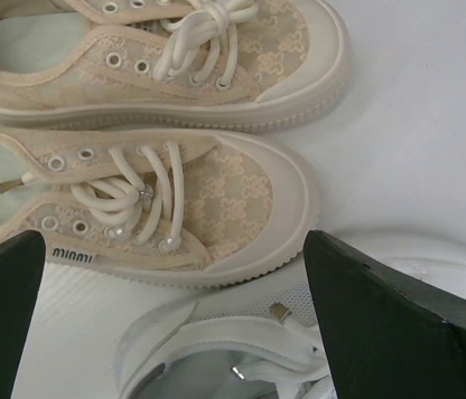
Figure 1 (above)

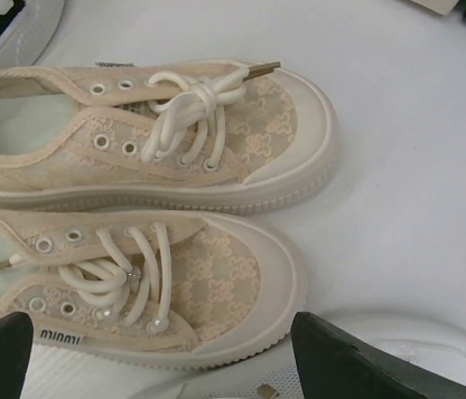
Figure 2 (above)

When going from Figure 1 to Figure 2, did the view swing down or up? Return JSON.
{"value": "up"}
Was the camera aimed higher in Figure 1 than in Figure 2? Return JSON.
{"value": "no"}
